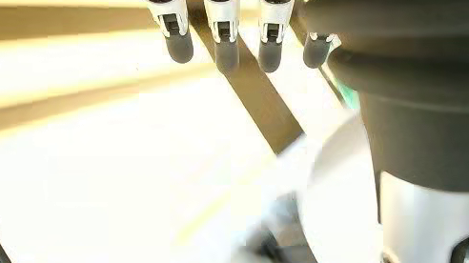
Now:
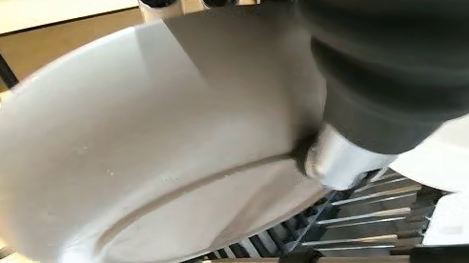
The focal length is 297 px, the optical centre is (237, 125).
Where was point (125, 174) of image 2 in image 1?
out of view
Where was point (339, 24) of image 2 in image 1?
on the gripper
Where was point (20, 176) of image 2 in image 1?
out of view
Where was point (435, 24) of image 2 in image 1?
on the gripper
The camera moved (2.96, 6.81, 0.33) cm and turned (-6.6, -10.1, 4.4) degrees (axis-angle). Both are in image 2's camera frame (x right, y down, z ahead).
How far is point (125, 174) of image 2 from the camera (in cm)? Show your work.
Same point in image 1: out of view, so can't triangulate
Depth ~ 9.0 cm
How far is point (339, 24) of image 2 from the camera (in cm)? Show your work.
Same point in image 1: it moves with the camera, so can't triangulate
Depth ~ 5.8 cm
